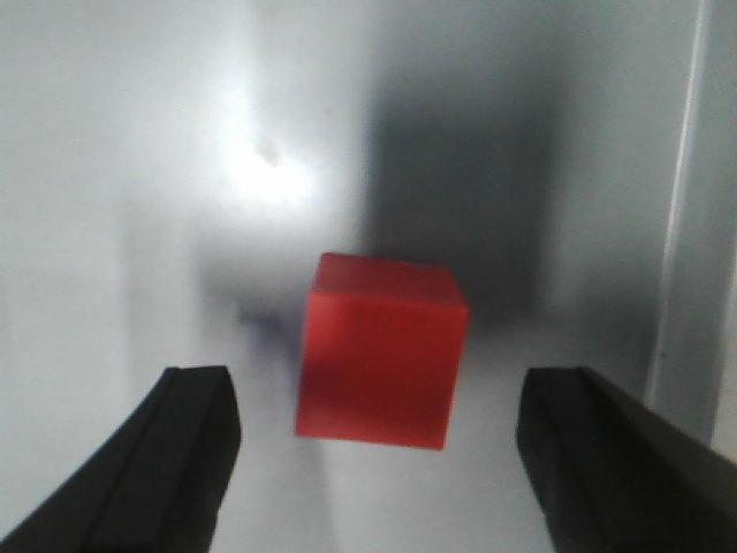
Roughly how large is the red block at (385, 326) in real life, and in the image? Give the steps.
True size: about 4.7 cm
Edges: (373, 442), (393, 261)
Size in pixels = sqrt((393 - 373)^2 + (442 - 261)^2) = 182 px
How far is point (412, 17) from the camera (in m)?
0.144
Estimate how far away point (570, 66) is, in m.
0.146
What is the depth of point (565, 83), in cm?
14.7
